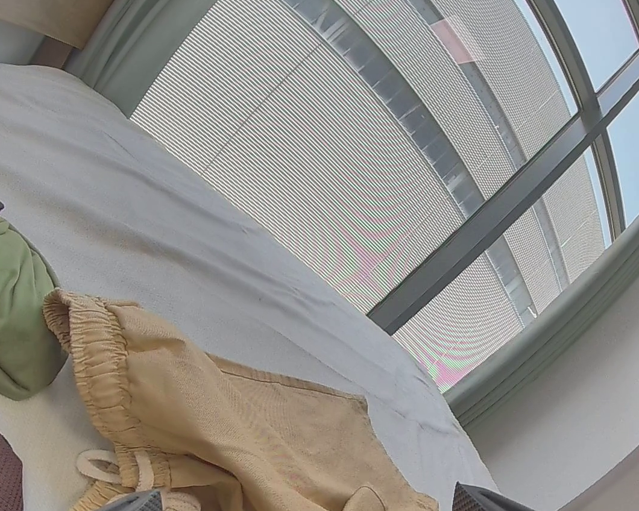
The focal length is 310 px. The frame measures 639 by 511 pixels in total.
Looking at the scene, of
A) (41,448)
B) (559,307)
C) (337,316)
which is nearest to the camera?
(41,448)

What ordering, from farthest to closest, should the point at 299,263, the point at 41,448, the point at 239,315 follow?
the point at 299,263 > the point at 239,315 > the point at 41,448

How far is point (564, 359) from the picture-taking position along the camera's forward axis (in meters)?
1.69

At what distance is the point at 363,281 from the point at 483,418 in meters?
1.28

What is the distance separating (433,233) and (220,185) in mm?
964

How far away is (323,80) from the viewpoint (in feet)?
3.67

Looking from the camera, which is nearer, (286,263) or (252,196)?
(286,263)

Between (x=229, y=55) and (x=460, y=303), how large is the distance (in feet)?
4.83

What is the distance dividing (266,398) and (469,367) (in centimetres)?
179.9

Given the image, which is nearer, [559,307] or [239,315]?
[239,315]

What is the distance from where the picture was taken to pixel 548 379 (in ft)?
5.52

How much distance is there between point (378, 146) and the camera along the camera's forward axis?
1.26m

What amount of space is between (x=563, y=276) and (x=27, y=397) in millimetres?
2270

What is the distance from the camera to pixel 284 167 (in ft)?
3.94

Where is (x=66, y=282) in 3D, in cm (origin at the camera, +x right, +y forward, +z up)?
(-21.8, 22.5, -1.2)

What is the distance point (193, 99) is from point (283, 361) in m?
1.00

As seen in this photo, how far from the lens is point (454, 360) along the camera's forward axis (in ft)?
5.49

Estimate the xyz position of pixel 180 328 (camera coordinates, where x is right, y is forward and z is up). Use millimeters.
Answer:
(-145, 300, -71)

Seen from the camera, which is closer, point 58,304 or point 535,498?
point 58,304

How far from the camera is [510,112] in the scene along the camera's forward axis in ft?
4.39

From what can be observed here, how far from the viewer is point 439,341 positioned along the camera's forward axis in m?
1.59

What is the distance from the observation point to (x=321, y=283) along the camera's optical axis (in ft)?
3.63

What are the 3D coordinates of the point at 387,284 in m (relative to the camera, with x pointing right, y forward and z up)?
(0.331, 1.520, -0.132)
